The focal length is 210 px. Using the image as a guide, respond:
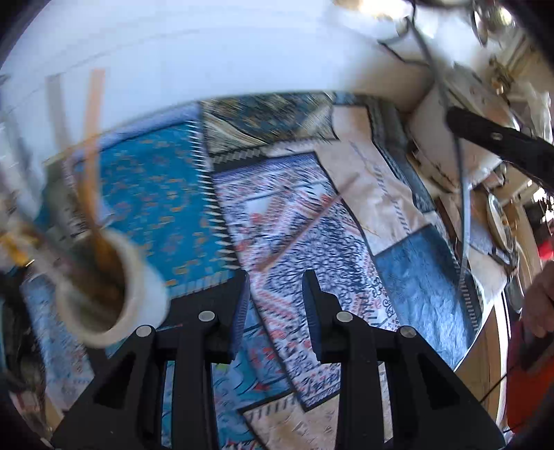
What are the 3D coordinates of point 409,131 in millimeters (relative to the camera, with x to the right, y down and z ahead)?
(324, -224, 412)

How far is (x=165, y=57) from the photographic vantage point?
179 millimetres

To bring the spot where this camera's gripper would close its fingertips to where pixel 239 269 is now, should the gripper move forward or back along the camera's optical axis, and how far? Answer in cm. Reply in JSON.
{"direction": "forward", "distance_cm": 10.3}

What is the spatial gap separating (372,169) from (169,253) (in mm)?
357

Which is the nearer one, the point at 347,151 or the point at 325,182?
the point at 325,182

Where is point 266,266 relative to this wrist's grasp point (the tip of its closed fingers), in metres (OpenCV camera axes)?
(-0.012, 0.015, 0.113)

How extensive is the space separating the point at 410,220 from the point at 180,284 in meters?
0.372

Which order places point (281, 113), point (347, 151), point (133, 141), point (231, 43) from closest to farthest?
point (231, 43) < point (133, 141) < point (281, 113) < point (347, 151)

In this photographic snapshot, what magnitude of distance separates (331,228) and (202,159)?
0.210m

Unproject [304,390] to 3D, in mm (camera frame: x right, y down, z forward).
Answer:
(31, 192, 186)

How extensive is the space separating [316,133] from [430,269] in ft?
1.071

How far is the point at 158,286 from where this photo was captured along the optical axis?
0.640 feet

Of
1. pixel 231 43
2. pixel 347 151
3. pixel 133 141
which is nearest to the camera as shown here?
pixel 231 43

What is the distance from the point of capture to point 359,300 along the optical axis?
0.248 m

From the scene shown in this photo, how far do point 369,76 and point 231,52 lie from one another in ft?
0.901

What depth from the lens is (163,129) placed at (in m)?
0.266

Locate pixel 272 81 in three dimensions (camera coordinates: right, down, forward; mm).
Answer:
(-8, -225, 284)

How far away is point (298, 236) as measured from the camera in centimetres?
27.1

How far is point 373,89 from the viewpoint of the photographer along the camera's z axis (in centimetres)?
35.6

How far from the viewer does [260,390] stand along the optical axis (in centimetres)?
17.8

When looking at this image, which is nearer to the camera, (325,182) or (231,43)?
(231,43)

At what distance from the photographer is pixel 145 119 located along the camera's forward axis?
0.238 metres

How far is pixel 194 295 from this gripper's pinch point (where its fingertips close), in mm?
129

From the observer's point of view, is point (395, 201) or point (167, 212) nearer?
point (167, 212)

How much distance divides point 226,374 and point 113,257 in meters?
0.161

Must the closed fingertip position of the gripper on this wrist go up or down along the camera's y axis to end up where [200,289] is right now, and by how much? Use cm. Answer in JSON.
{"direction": "down", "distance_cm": 3.8}

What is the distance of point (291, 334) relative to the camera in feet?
0.704
